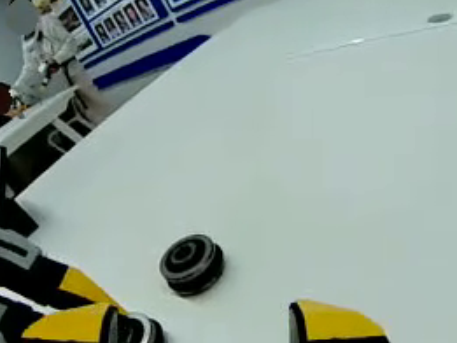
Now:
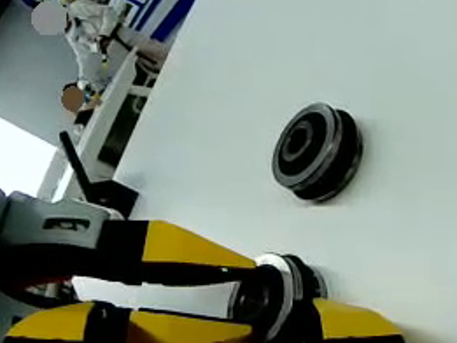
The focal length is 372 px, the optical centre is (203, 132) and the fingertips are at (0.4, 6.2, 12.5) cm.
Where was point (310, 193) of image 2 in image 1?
[178, 287]
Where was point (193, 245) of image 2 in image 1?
[92, 291]
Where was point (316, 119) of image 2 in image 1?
[199, 244]
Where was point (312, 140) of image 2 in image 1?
[192, 257]
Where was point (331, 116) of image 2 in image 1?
[210, 247]
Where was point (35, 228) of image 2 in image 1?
out of view
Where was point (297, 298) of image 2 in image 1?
out of view
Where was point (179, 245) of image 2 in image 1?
[83, 288]
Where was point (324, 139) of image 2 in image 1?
[200, 259]
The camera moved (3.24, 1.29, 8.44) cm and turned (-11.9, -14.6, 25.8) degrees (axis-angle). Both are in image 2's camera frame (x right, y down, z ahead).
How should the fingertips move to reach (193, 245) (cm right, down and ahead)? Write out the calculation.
In image 1: (92, 291)
Lens distortion: significant, but it mostly cancels in the depth
Corrected for the turn = (92, 291) rotated by (11.9, 14.6, -25.8) degrees = (247, 215)
Parallax in x = 247 - 193 = 54 px
Pixels from centre = 247 - 203 = 44 px
Depth = (focal length × move right - pixels from centre × move ahead) / parallax = (372 × 3.24 - 44 × 8.44) / 54 = (1205.28 - 371.36) / 54 = 833.92 / 54 = 15.4 cm
Right of the camera ≈ -0.4 cm
Down from the camera ≈ 4.9 cm
From the fingertips = (right, down, depth) - fingertips = (-0.4, 4.9, 15.4) - (0.4, 6.2, 12.5) = (-0.8, -1.3, 2.9) cm
Is that point where the fingertips would close? no
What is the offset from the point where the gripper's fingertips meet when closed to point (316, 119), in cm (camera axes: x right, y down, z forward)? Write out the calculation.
In image 1: (199, 244)
Lens distortion: too large to triangulate
Depth ≈ 16.0 cm
Right of the camera ≈ 5.0 cm
Down from the camera ≈ -0.5 cm
From the fingertips = (right, down, depth) - fingertips = (5.0, -0.5, 16.0) - (0.4, 6.2, 12.5) = (4.6, -6.7, 3.5) cm
Is that point where the fingertips would close? no
